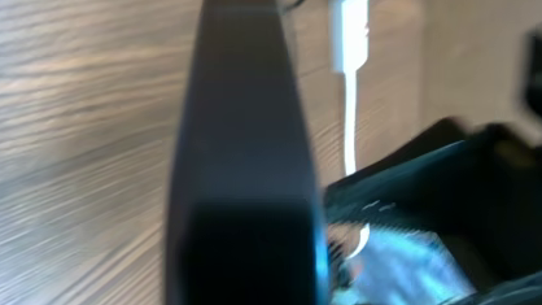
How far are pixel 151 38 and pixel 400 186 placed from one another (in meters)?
0.242

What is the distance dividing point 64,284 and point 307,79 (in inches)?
14.77

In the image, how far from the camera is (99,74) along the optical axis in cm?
31.5

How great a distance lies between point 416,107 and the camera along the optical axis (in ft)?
3.101

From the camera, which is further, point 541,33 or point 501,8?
point 501,8

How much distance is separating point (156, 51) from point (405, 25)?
0.602 metres

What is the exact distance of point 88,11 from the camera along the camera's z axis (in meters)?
0.298

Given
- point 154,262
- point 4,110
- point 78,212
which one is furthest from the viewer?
point 154,262

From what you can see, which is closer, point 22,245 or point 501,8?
point 22,245

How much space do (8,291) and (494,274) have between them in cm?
30.3

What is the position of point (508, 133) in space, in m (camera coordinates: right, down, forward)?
(0.115, -0.010, 0.210)

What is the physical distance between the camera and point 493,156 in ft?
0.681

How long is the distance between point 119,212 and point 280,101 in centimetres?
32.6

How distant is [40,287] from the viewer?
1.018 ft

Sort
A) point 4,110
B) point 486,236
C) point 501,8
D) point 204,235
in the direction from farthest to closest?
point 501,8 → point 4,110 → point 486,236 → point 204,235

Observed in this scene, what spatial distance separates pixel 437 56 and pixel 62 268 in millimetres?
828

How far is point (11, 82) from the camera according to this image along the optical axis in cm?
26.4

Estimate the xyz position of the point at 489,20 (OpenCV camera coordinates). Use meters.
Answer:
(0.423, -0.258, 0.825)

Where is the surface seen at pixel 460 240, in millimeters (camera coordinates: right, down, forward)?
(95, 44, 220)

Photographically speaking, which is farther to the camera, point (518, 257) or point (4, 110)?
point (4, 110)

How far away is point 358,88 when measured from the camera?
27.21 inches

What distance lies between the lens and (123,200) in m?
0.357

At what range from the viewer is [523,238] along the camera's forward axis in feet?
0.622
